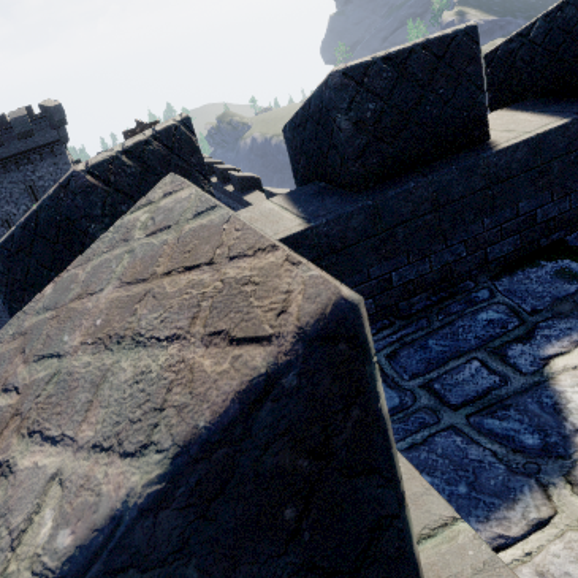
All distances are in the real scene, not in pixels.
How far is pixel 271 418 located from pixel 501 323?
11.6ft

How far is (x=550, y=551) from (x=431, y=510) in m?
1.28

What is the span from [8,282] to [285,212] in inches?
85.2

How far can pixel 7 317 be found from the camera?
137 feet

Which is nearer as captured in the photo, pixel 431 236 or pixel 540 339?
pixel 540 339

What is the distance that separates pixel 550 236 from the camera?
4819 mm

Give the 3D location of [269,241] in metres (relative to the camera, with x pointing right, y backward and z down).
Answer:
(-0.05, -1.08, -0.11)

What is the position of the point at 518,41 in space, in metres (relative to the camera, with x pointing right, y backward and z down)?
(2.28, -5.18, -2.51)

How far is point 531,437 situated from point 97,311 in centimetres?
261

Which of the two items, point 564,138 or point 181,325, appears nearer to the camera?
point 181,325

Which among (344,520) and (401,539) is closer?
(344,520)

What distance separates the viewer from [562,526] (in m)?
2.66

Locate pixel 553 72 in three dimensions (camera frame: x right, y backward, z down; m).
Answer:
(2.50, -5.02, -2.11)

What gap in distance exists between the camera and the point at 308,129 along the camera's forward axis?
4393mm

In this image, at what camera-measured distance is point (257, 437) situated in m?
0.84

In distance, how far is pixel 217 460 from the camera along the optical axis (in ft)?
2.69

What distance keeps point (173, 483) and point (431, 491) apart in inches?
43.5

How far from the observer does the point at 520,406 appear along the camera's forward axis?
3.31m

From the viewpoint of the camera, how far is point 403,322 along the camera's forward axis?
14.0 feet

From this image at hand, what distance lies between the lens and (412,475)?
1.75 meters

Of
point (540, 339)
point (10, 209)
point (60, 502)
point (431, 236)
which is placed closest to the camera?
point (60, 502)

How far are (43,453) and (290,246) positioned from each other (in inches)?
111

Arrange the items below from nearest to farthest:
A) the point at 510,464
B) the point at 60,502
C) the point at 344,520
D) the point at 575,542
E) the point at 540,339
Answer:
the point at 60,502 < the point at 344,520 < the point at 575,542 < the point at 510,464 < the point at 540,339
